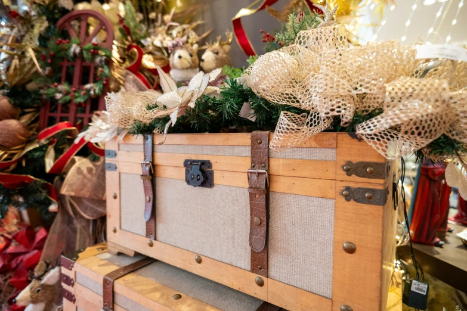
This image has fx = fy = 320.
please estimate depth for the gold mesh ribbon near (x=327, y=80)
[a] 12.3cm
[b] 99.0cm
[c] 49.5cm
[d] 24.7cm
[c]
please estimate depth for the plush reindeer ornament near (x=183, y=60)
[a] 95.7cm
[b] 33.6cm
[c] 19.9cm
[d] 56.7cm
[a]
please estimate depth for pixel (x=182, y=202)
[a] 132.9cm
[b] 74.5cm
[b]
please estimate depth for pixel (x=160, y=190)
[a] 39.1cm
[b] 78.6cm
[b]
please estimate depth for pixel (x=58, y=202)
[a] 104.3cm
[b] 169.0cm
[a]
